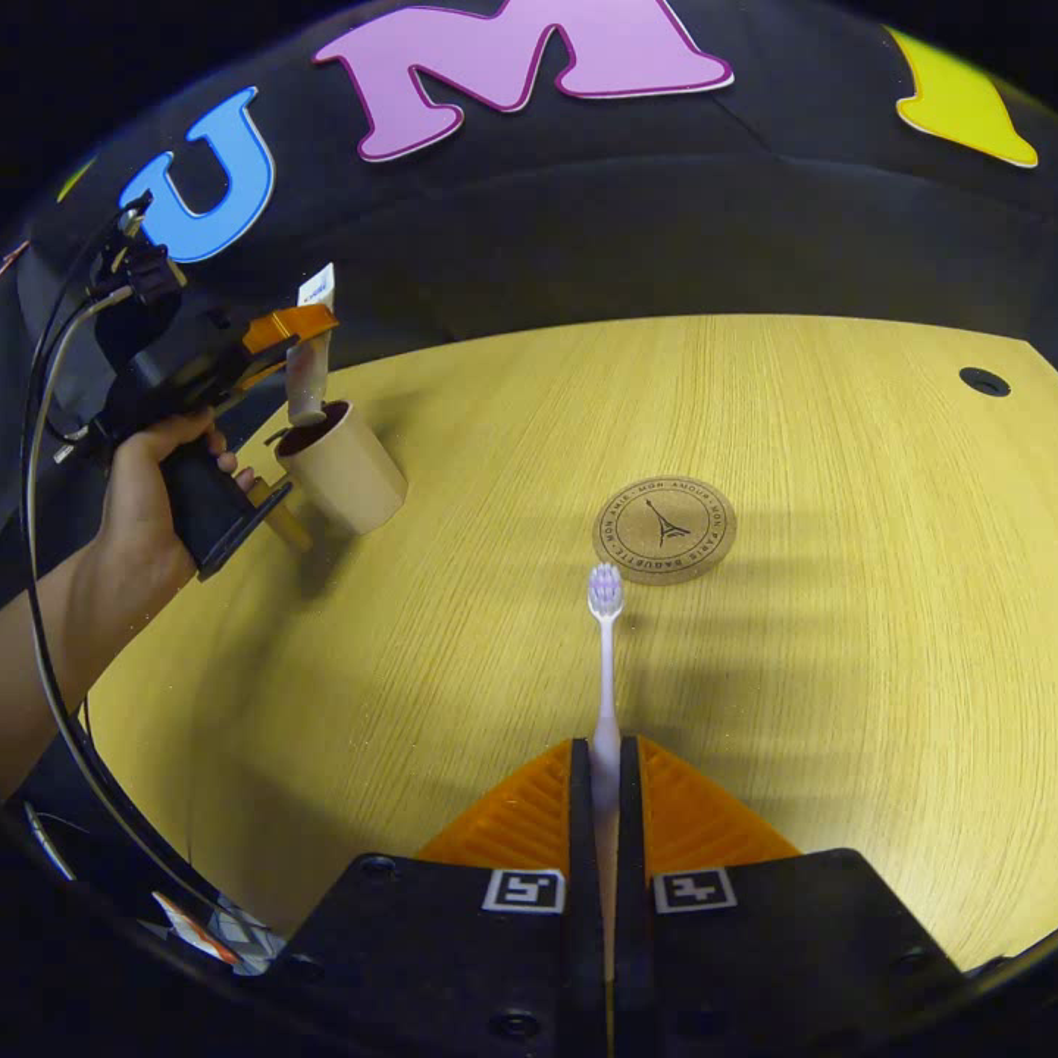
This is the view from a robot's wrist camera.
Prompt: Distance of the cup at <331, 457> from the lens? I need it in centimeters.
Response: 30.3

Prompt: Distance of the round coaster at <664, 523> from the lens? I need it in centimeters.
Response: 29.7

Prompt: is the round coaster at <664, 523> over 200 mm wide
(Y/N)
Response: N.

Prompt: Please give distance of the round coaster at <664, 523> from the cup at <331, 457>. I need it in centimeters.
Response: 24.2

